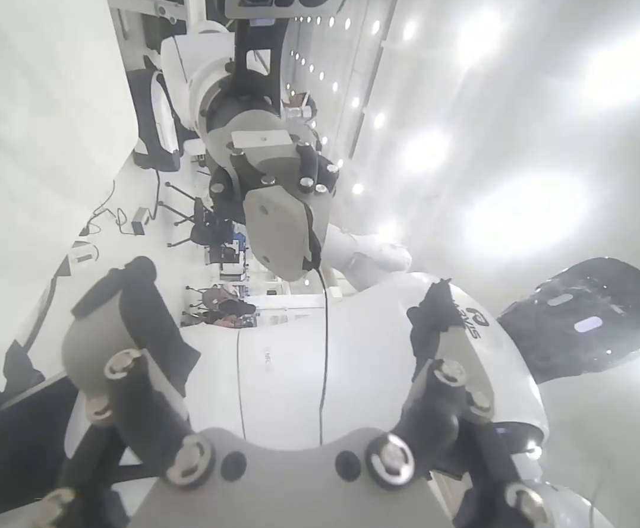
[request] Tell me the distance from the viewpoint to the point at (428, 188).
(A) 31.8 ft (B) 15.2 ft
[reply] (B) 15.2 ft
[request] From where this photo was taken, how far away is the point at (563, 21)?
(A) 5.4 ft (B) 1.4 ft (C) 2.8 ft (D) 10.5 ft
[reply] (D) 10.5 ft
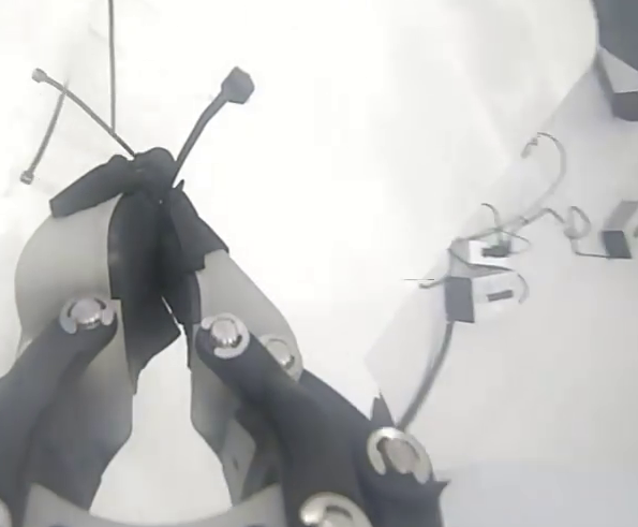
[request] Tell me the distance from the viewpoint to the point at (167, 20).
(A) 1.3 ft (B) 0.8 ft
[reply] (B) 0.8 ft
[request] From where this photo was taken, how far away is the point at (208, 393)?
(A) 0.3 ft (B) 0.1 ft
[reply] (A) 0.3 ft
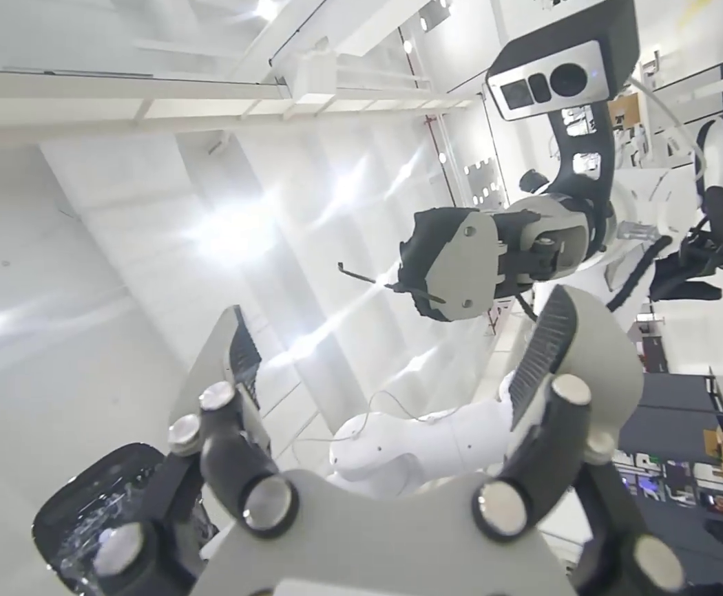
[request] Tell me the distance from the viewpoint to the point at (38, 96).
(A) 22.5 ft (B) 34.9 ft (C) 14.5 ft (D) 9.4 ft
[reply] (D) 9.4 ft
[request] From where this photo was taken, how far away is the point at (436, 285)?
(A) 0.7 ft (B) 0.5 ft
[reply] (B) 0.5 ft
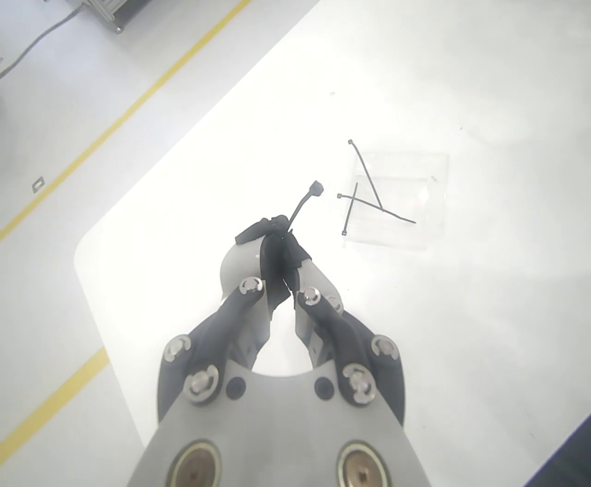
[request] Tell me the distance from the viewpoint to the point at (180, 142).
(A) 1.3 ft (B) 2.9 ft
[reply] (A) 1.3 ft
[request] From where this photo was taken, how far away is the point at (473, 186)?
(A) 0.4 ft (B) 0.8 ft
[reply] (B) 0.8 ft
